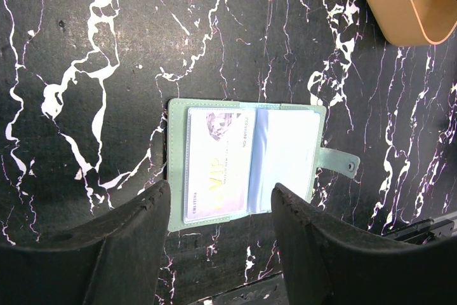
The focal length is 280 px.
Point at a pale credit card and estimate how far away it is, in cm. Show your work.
Location: (220, 133)
Edge pixels: (217, 216), (222, 109)
Size in pixels = √((222 - 217)² + (216 - 109)²) = 107 px
Actual size ≈ 9.1 cm
Depth = focal length · actual size / size in pixels = 280 · 9.1 / 107 = 23.8 cm
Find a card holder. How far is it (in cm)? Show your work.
Location: (267, 165)
Edge pixels: (263, 103), (263, 212)
Size in pixels = 212 - 103 = 109 px
Actual size ≈ 10.2 cm
Depth = focal length · actual size / size in pixels = 280 · 10.2 / 109 = 26.2 cm
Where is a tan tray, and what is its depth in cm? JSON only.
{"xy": [416, 21], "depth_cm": 24.4}
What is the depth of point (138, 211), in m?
0.10
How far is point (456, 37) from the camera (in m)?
0.36
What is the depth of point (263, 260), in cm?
28.7
